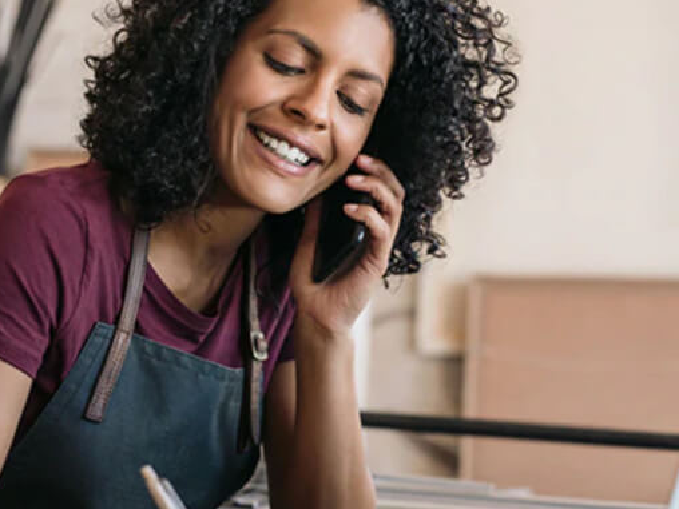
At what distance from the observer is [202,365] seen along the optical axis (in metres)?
1.37

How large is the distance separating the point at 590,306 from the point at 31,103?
1.98 m

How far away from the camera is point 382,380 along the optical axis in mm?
4448

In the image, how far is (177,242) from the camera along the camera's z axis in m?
1.41

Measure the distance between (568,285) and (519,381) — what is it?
1.24 ft

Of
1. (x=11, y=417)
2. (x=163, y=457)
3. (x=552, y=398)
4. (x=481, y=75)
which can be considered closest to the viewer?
(x=11, y=417)

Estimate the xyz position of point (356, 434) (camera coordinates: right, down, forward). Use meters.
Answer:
(0.02, 0.22, 1.52)

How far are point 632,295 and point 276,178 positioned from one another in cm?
303

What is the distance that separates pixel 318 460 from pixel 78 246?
43 centimetres

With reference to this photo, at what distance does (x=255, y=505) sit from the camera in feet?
5.73

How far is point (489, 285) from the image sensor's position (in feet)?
14.1

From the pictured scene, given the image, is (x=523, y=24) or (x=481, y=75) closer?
(x=481, y=75)

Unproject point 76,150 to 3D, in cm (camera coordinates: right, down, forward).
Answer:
(-76, -30, 356)

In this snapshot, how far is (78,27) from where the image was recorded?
11.5 ft

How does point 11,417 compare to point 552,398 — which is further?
point 552,398

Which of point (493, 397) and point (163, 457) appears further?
point (493, 397)

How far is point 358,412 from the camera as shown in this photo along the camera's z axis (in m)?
1.56

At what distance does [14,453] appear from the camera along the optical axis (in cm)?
125

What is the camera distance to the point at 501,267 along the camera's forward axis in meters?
4.36

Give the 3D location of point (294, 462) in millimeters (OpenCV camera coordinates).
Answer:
(-56, 261, 1527)

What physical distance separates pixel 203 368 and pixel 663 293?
311 centimetres

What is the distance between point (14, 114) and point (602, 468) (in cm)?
222

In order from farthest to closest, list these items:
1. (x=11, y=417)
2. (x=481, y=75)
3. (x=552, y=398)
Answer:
(x=552, y=398) > (x=481, y=75) > (x=11, y=417)
